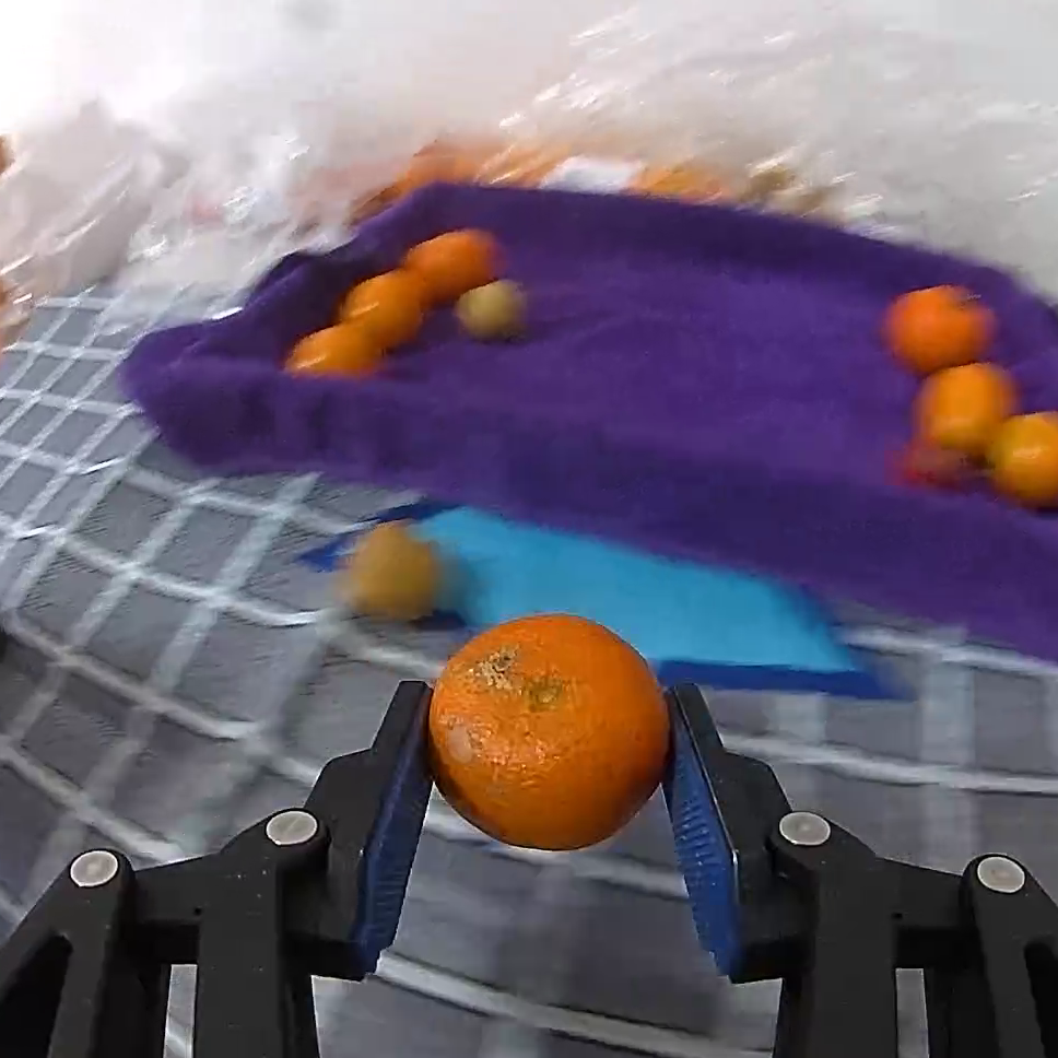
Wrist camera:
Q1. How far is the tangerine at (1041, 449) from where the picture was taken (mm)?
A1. 180 millimeters.

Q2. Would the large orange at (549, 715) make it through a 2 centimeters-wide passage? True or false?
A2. false

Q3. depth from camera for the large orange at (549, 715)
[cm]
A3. The large orange at (549, 715) sits about 9.8 centimeters away.

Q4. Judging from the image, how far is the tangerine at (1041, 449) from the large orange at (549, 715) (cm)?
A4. Best guess: 19.1 centimeters.

